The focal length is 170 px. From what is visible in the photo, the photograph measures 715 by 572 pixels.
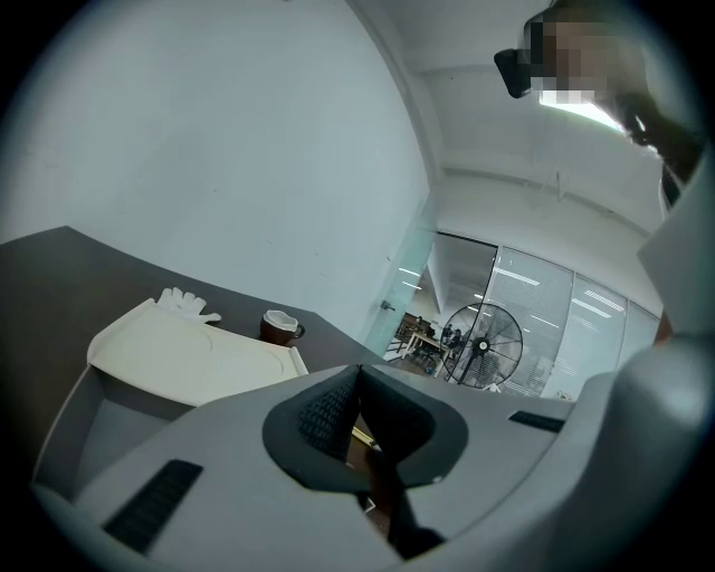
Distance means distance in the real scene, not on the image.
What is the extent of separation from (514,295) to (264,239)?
2.839 m

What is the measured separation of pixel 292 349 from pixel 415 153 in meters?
1.967

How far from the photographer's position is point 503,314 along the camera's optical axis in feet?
4.566

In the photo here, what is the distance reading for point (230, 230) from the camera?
553 mm

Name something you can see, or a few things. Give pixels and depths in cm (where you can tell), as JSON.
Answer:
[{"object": "lid", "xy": [183, 351]}, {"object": "standing fan", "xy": [484, 344], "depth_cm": 138.0}]

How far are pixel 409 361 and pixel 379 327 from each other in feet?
8.528

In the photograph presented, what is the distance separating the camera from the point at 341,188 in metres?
0.907

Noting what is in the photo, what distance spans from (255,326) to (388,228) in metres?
1.313

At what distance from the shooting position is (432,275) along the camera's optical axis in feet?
10.695

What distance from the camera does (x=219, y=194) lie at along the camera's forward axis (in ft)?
1.555

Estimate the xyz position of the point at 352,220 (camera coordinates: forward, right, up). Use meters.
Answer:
(1.076, -0.041, 0.426)

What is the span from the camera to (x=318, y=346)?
55.9 centimetres

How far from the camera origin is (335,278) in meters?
1.127

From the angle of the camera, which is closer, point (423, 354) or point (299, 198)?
point (299, 198)

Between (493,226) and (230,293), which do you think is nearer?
(230,293)

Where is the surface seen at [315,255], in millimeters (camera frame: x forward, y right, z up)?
(932, -243, 168)

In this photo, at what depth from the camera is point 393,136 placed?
3.580ft

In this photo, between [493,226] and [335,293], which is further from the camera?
[493,226]
